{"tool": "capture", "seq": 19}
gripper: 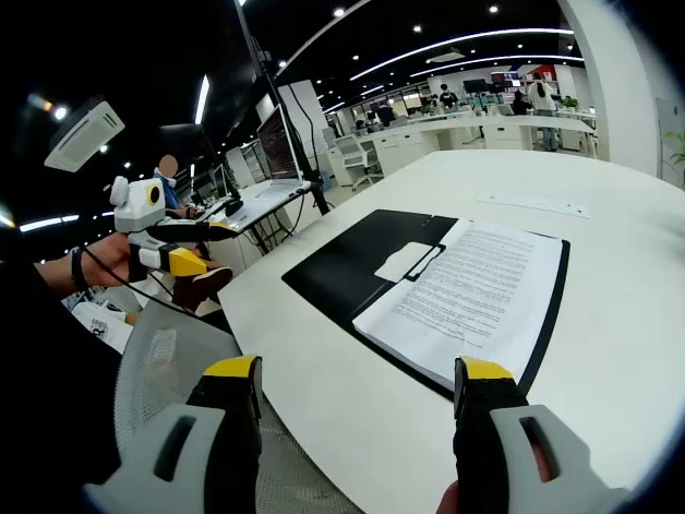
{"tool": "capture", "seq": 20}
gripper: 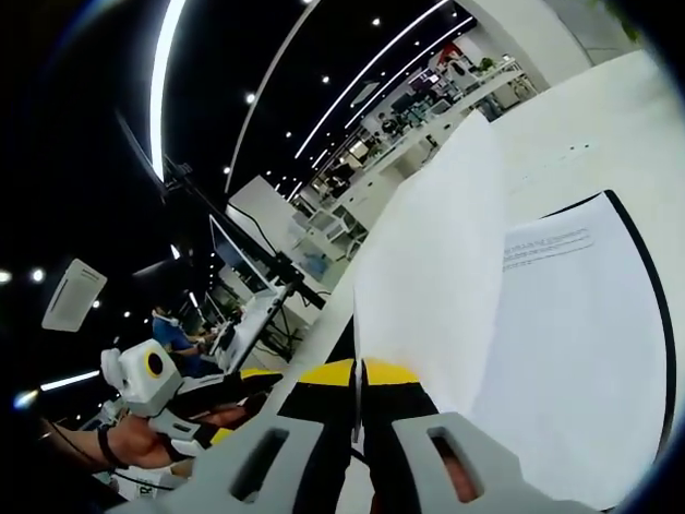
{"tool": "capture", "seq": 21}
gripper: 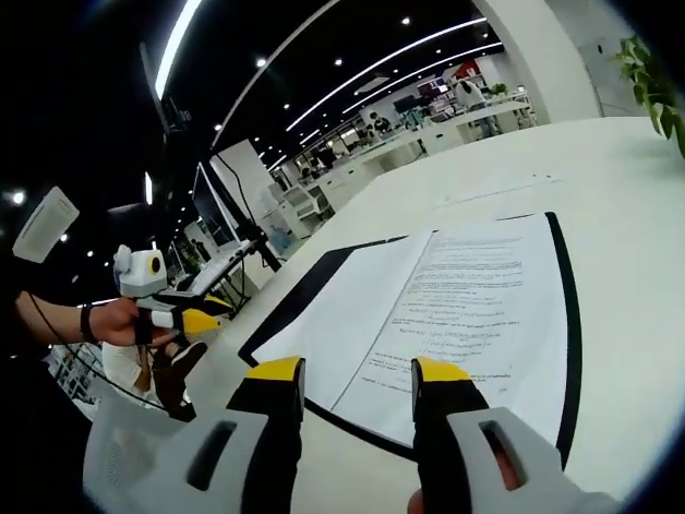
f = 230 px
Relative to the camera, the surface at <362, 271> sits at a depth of 38.8 cm.
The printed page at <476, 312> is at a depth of 18.3 cm.
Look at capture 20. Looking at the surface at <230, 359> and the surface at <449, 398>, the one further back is the surface at <230, 359>.
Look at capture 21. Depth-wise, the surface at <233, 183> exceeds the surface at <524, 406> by 404.9 cm.
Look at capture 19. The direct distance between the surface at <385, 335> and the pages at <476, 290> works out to 13.8 cm.
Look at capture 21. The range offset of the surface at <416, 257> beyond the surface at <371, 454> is 18.9 cm.
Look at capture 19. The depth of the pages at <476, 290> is 27.3 cm.
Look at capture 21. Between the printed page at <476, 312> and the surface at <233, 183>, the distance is 483.5 cm.
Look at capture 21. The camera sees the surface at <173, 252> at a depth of 123.2 cm.
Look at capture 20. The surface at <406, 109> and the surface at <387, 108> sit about 64.7 cm from each other.
